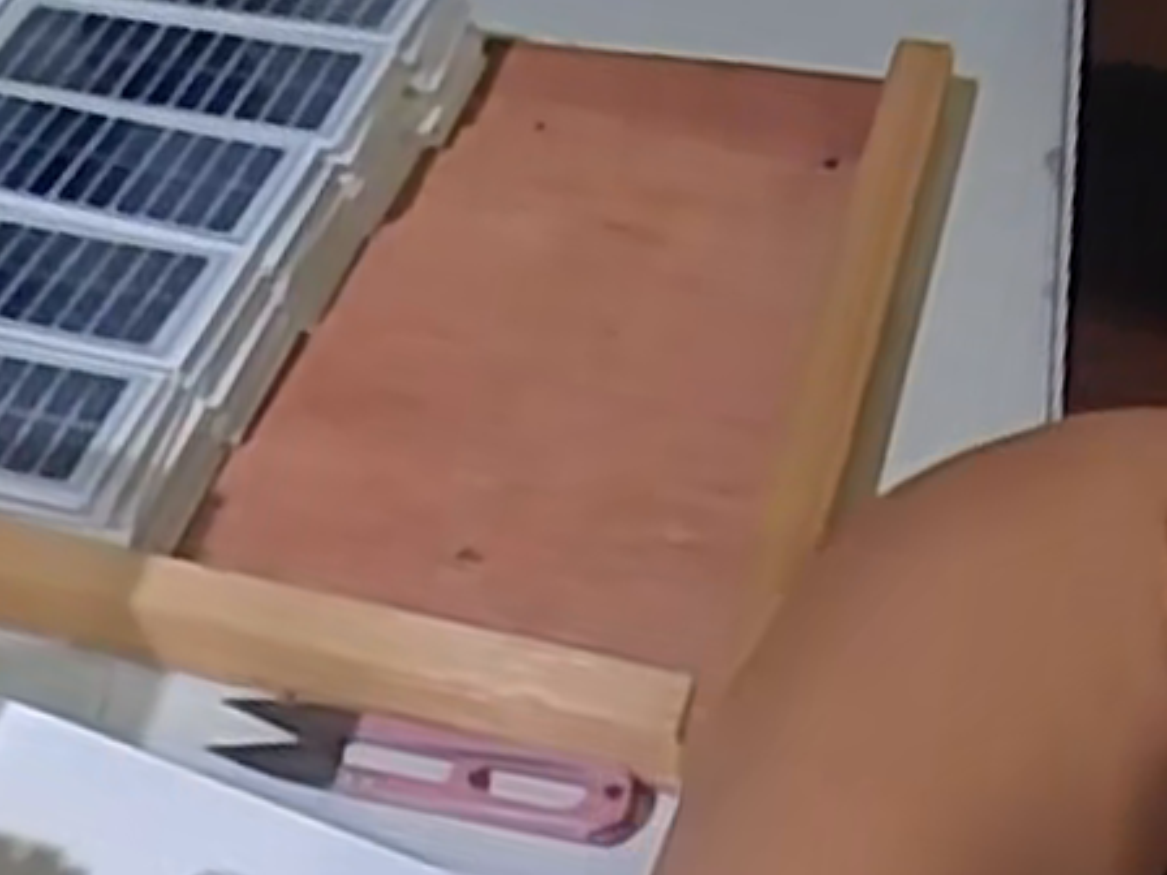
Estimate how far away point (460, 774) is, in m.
0.47
